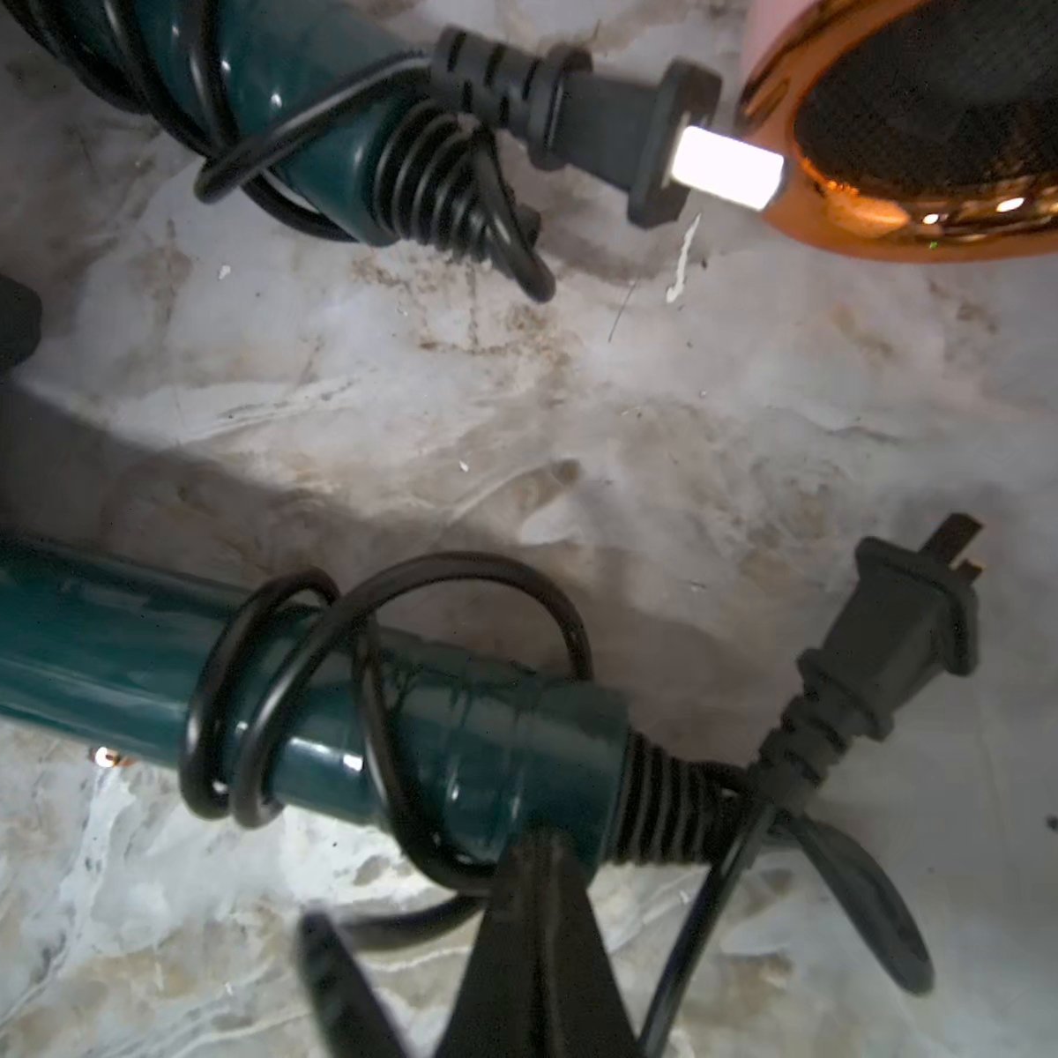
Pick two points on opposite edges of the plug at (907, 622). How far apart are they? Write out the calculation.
Real size ≈ 5.4 cm
Edges: (834, 763), (964, 514)
Apparent size = √((964 − 834)² + (763 − 514)²) = 281 px
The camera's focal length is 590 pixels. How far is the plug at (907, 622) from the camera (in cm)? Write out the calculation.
Depth = focal length × real size / apparent size = 590 × 5.4 / 281 = 11.3 cm
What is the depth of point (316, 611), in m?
0.120
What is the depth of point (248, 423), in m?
0.145
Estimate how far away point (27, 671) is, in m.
0.113
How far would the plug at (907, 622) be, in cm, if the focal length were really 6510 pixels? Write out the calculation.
Depth = focal length × real size / apparent size = 6510 × 5.4 / 281 = 125.1 cm
